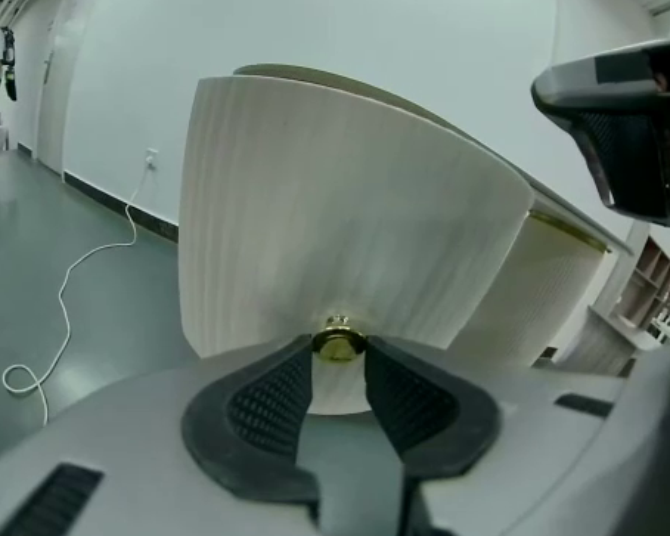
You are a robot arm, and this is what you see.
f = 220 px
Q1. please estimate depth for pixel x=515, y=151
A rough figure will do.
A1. ~69 cm

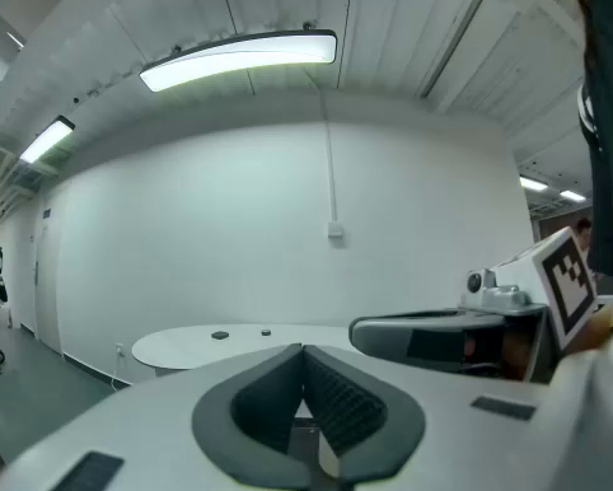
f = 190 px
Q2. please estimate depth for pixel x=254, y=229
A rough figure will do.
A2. ~123 cm

